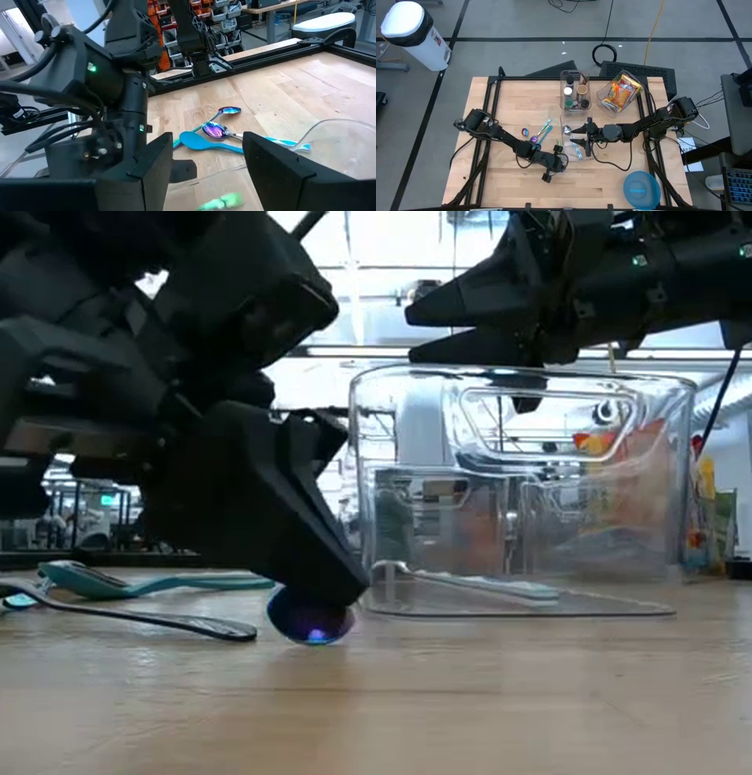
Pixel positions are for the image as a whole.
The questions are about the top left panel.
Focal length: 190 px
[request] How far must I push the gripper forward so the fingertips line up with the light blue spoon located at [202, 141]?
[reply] 206 millimeters or so.
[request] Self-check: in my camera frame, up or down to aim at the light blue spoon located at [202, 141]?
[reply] That's a move down.
